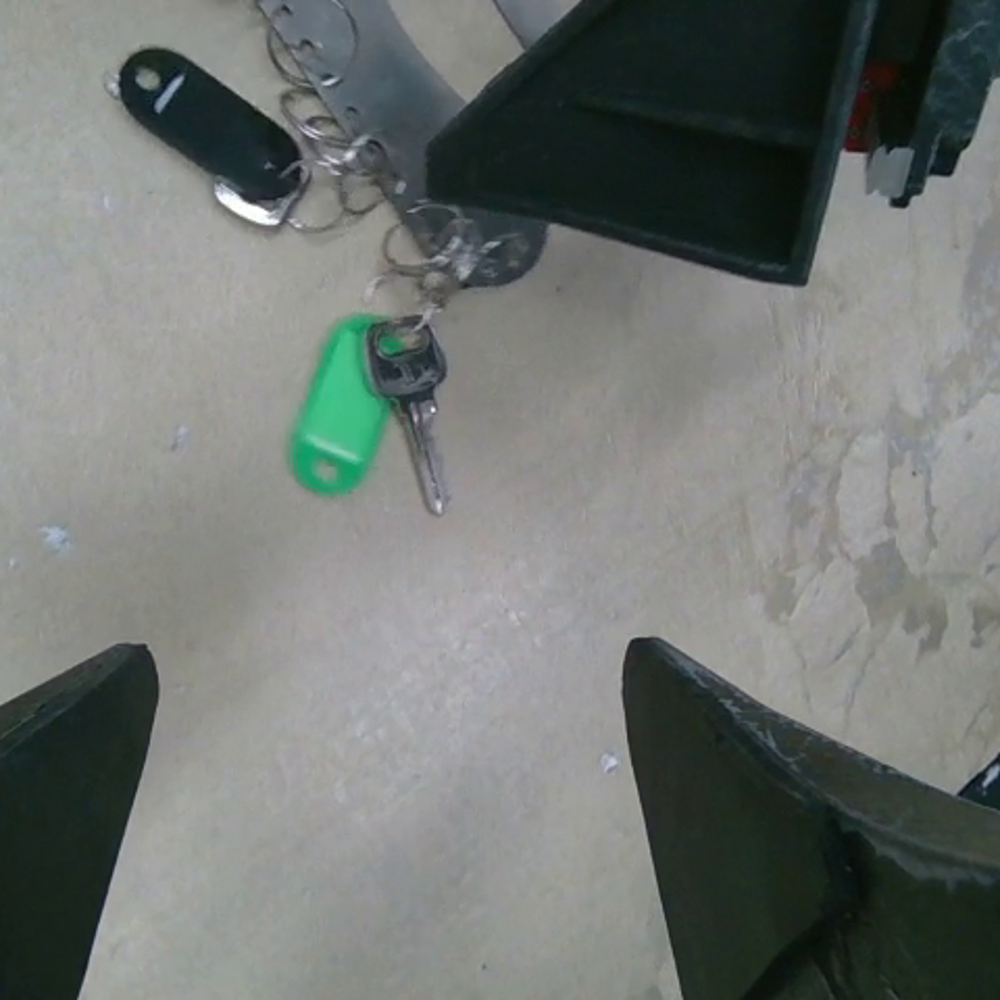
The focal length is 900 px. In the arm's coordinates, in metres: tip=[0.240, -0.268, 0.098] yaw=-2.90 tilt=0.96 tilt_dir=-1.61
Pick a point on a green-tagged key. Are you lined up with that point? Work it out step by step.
Green-tagged key: pixel (338, 403)
Going straight down, the gripper lands at: (280, 629)
Offset right in the picture ≈ 0.012 m
Offset up in the picture ≈ 0.058 m
Picture right, in the arm's axes = (cos(yaw), sin(yaw)) = (cos(-2.90), sin(-2.90)) = (-0.971, -0.239)
Picture up, in the arm's axes = (-sin(yaw), cos(yaw)) = (0.239, -0.971)
Move = offset right · picture right + offset up · picture up = 0.012 · (-0.971, -0.239) + 0.058 · (0.239, -0.971) = (0.002, -0.059) m
Goal = tip + move = (0.240, -0.268) + (0.002, -0.059) = (0.242, -0.327) m
Length of the move = √(0.002² + (-0.059)²) = 0.059 m
Lined up (within 0.02 m)? 0.059 ≥ 0.02, so no
